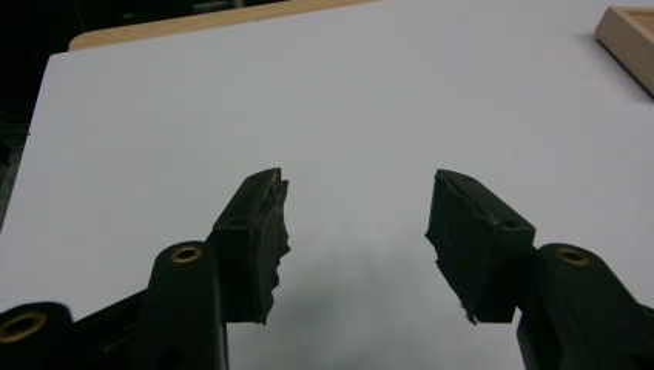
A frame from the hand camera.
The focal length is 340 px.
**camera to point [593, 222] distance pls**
Maybe 187 mm.

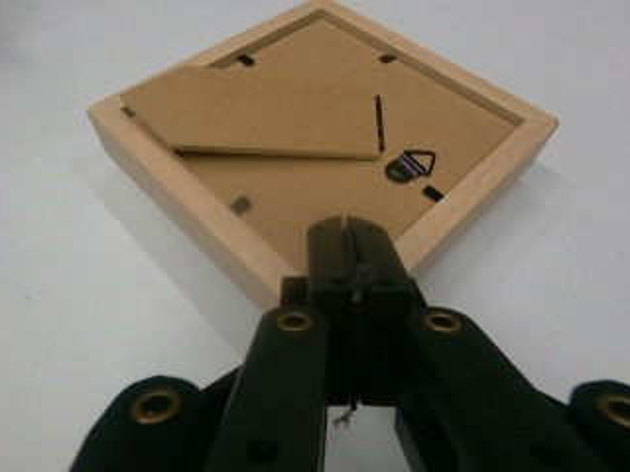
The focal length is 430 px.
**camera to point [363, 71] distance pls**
Maybe 170 mm.

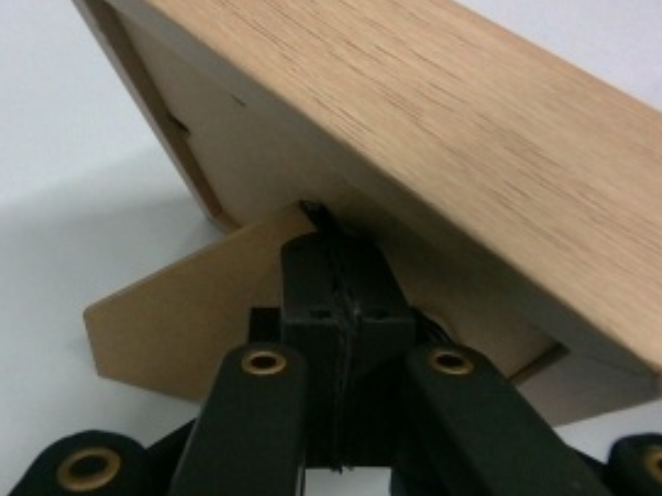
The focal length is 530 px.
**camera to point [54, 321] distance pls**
Maybe 157 mm.

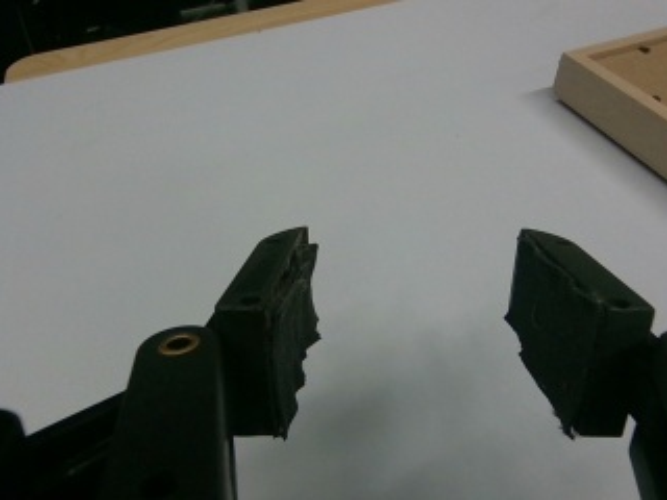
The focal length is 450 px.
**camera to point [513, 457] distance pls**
Maybe 141 mm.

